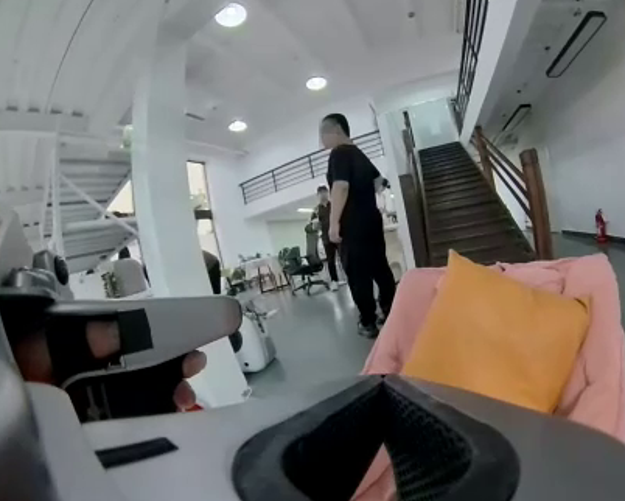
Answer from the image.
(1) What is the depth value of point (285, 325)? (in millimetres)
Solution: approximately 2491 millimetres
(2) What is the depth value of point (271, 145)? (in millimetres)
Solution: approximately 7866 millimetres
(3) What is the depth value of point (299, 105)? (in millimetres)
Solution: approximately 6737 millimetres
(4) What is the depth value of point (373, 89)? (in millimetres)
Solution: approximately 6115 millimetres
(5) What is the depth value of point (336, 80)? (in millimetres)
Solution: approximately 5837 millimetres
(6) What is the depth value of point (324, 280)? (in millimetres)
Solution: approximately 4160 millimetres
